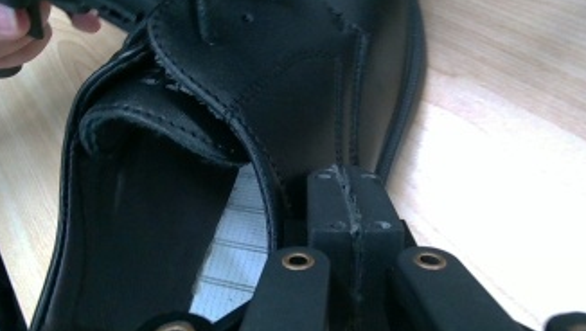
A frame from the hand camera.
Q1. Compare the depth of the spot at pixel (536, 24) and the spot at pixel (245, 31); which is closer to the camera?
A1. spot at pixel (245, 31)

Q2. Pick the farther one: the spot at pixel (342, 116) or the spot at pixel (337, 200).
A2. spot at pixel (342, 116)

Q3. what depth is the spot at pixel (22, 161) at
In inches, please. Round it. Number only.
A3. 12

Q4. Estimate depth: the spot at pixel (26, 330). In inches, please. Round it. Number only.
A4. 10

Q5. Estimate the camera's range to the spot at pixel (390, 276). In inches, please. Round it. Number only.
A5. 3

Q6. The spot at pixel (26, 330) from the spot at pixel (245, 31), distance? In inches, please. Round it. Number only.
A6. 10

